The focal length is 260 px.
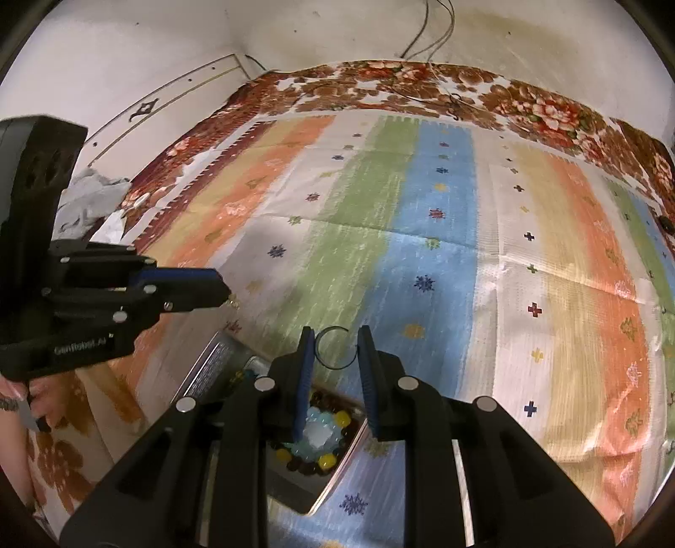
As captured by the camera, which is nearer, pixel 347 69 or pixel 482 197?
pixel 482 197

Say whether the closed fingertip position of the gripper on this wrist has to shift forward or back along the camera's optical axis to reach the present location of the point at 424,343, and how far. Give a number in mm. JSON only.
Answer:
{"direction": "forward", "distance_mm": 106}

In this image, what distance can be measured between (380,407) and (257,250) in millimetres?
305

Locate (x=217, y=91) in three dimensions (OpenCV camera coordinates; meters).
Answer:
(-0.534, -0.812, 0.852)

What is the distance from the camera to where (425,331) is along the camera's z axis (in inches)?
9.54

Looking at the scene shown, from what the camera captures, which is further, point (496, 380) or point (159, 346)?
point (159, 346)

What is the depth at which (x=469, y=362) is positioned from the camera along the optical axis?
0.213 meters

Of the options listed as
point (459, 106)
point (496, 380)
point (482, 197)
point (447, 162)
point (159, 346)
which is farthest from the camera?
point (459, 106)

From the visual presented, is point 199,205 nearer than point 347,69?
Yes

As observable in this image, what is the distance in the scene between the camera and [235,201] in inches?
16.68

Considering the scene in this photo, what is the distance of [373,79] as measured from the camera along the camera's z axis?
72.9cm

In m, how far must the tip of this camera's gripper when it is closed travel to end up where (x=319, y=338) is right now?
0.135

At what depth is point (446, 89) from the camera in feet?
2.077

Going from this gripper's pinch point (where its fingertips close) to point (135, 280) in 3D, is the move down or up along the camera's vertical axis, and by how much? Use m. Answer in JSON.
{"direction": "up", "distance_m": 0.033}

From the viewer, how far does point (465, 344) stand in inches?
8.86

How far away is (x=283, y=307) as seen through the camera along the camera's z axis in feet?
0.938

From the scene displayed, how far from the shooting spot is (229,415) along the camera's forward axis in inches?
2.47

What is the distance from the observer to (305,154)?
483mm

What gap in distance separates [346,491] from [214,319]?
9.27 inches

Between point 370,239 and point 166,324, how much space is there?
0.289 metres

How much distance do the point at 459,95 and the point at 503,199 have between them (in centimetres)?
54.2

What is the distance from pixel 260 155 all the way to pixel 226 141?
0.728 feet

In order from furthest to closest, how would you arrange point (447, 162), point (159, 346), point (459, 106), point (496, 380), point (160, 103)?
point (160, 103) → point (459, 106) → point (447, 162) → point (159, 346) → point (496, 380)

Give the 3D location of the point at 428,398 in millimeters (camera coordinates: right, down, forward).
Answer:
(29, 39, 71)

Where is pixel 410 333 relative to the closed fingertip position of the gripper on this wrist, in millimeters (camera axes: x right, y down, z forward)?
(71, 23, 115)

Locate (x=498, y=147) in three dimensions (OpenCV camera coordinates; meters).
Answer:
(0.347, -0.271, 0.431)

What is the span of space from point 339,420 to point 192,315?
219 mm
